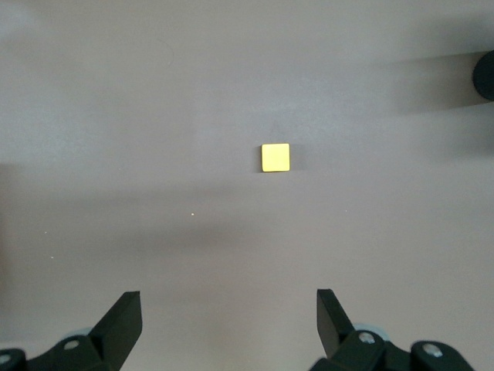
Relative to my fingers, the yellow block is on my right.
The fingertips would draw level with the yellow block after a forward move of 40 cm.
